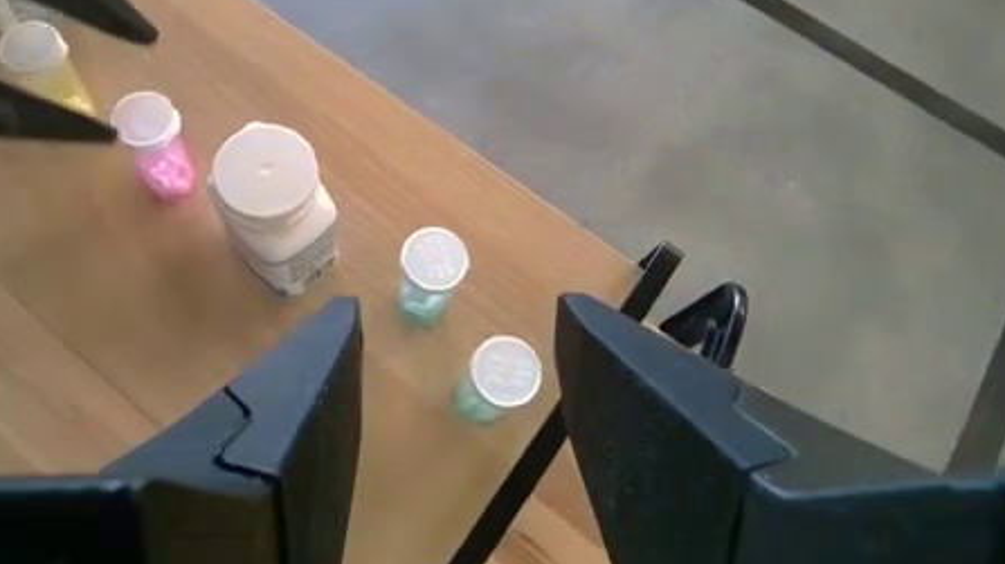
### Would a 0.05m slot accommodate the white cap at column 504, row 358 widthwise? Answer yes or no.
yes

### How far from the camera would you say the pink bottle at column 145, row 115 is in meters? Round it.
approx. 0.30m

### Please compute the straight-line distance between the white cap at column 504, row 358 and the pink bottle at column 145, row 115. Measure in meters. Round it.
approx. 0.18m

